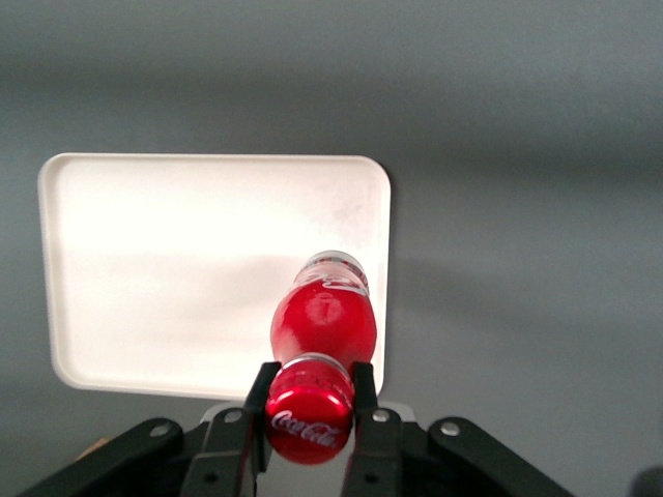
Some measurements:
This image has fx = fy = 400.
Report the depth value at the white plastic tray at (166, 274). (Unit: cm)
42.7 cm
